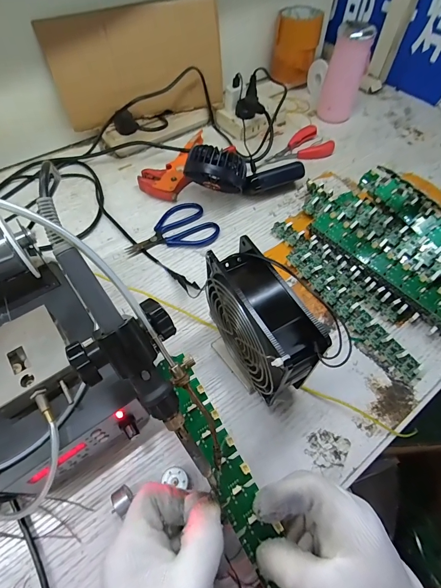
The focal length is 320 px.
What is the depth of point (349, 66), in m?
0.549
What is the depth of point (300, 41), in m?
0.611
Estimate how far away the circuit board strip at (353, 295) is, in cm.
39.5
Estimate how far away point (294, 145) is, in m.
0.550
